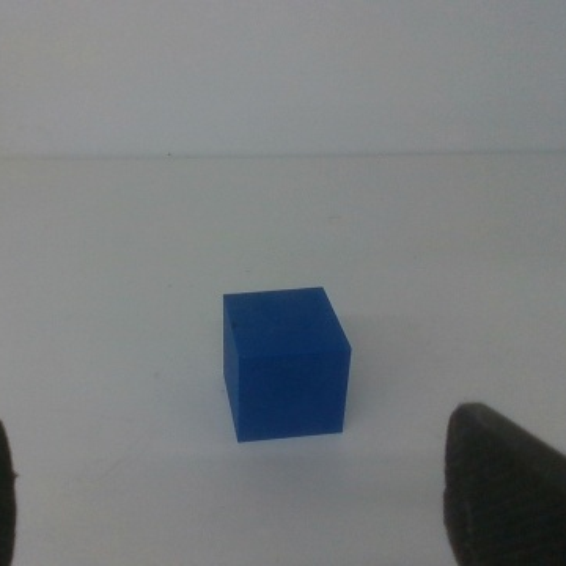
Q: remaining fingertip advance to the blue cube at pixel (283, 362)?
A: 7 inches or so.
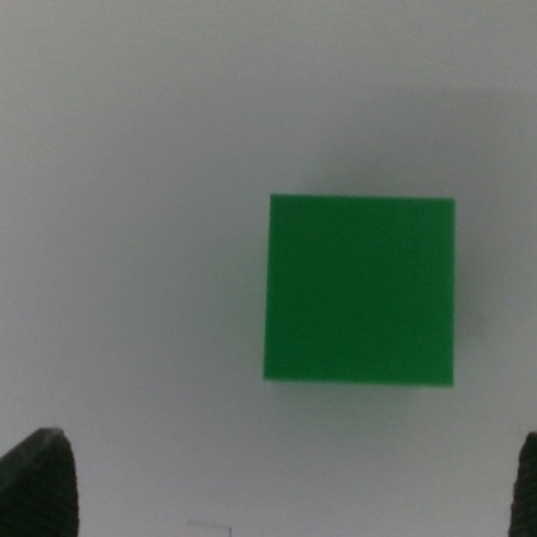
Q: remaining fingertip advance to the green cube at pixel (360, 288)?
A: 3 inches or so.
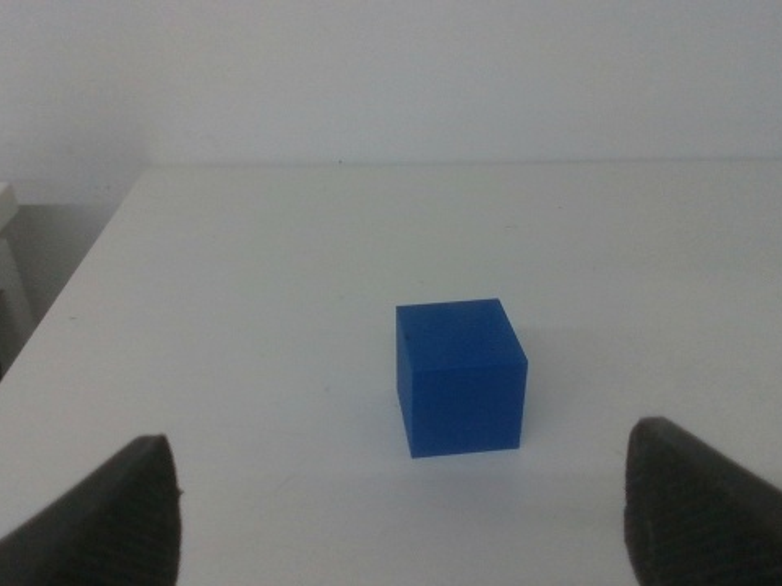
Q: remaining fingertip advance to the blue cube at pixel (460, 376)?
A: 7 inches or so.
